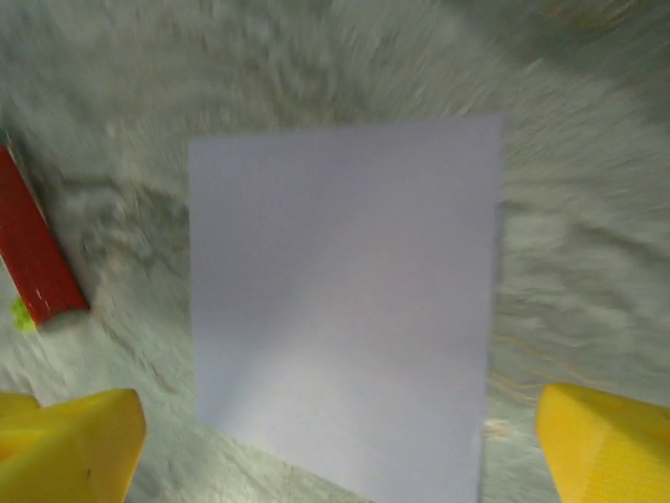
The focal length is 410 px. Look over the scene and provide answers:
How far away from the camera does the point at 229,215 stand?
0.255 meters

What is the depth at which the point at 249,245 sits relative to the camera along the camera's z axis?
0.249 metres

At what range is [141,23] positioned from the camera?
0.284 m

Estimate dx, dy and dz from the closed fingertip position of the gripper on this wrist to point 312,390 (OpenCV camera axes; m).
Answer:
(-0.015, 0.044, 0.140)

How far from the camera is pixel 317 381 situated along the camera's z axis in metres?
0.231

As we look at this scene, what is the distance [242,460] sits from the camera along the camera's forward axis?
0.891 ft

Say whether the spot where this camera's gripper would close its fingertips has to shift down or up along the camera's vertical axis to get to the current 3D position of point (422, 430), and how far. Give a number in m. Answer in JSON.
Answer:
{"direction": "down", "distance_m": 0.052}

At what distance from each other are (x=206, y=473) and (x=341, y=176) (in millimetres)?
235

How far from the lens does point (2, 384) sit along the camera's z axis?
0.480m

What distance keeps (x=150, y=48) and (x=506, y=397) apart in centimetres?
30.6

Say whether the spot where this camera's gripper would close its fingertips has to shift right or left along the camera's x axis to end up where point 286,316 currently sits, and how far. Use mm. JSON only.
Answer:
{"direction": "left", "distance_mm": 30}

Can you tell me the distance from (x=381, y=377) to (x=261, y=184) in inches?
5.00

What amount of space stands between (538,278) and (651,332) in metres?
0.042

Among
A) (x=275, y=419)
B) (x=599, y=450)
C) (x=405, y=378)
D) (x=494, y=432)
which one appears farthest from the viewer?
(x=275, y=419)

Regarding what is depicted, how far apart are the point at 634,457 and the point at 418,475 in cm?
15.9

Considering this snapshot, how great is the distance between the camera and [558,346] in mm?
164

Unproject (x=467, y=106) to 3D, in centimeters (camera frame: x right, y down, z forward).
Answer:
(5.6, -6.2, 17.4)

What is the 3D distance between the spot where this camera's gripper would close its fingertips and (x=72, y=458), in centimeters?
5.2

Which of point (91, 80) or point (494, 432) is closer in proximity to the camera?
point (494, 432)

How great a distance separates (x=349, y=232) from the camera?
21.1cm

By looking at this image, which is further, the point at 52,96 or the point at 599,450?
the point at 52,96

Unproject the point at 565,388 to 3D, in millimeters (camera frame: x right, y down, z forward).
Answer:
(48, 29, 85)

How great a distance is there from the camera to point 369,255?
20.6 cm

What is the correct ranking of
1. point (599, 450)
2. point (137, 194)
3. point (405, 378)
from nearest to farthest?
point (599, 450)
point (405, 378)
point (137, 194)

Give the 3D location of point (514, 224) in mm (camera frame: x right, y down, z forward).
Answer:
(74, -11, 169)

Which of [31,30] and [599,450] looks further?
[31,30]
